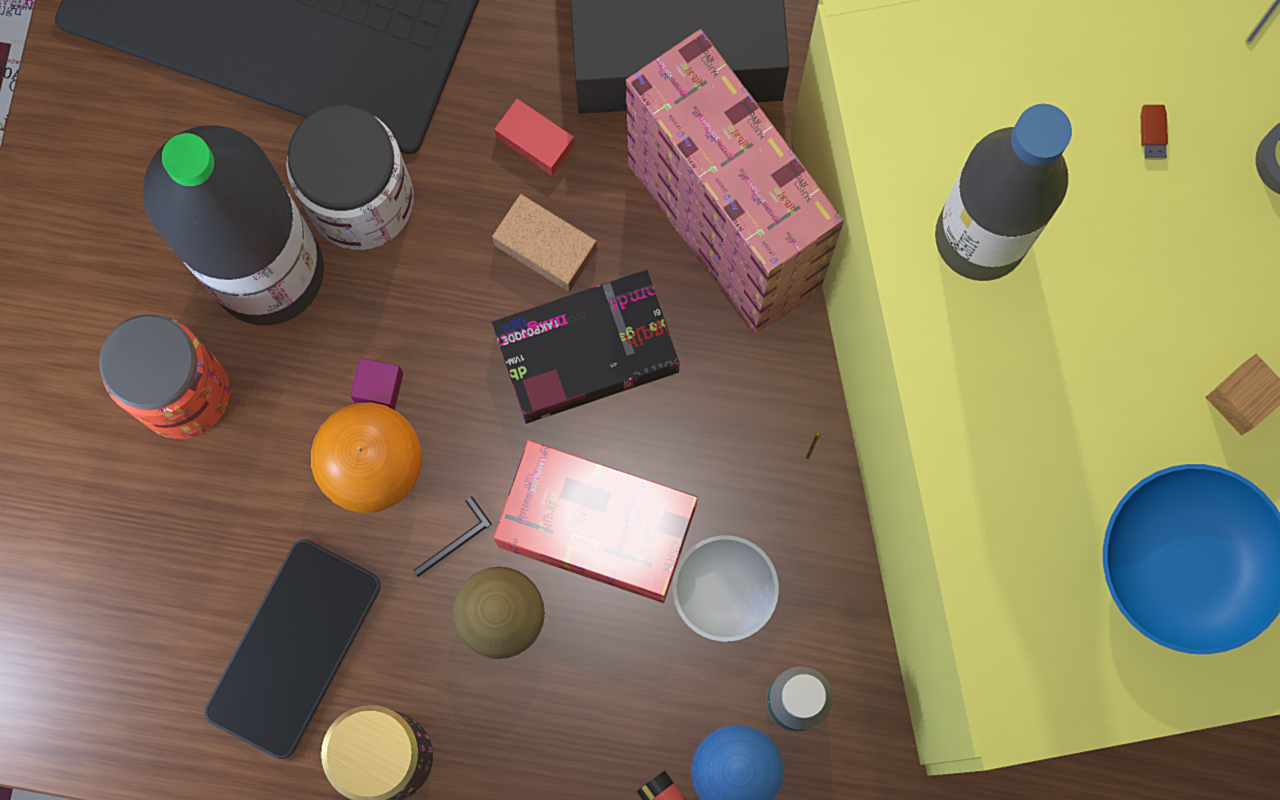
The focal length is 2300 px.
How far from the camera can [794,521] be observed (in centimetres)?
171.7

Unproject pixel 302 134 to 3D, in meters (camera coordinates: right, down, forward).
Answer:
(-0.241, -0.190, 1.643)

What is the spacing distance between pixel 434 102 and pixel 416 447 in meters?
0.277

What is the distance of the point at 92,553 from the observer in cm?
171.5

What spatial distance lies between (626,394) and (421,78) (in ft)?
0.956

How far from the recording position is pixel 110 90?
1.777 meters

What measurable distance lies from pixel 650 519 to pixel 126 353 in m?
0.389

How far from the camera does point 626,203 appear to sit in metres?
1.760

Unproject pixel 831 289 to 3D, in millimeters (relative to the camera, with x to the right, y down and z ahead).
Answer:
(141, -82, 1694)

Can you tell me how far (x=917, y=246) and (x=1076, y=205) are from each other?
0.105m

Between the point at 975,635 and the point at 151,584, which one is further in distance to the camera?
the point at 151,584

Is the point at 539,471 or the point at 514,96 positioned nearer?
the point at 539,471

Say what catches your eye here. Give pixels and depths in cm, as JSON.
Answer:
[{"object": "cube", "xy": [377, 383], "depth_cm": 170.5}, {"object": "jar", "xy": [164, 376], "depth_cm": 160.6}]

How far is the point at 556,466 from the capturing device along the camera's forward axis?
1.662 m

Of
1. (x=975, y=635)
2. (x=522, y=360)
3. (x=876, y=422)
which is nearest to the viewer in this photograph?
(x=975, y=635)

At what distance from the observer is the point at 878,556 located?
1708 millimetres

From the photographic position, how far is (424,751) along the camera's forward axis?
63.78 inches

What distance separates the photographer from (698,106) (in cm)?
155.1
